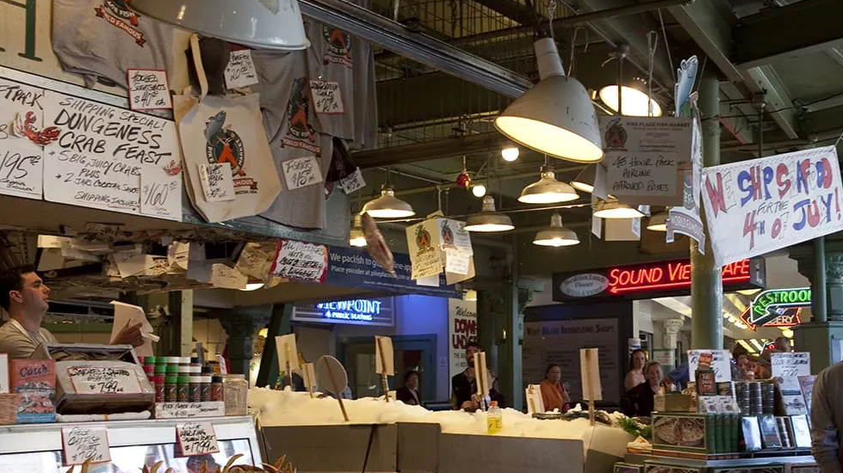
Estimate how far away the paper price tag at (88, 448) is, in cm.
301.6
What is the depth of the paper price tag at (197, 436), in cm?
339.6
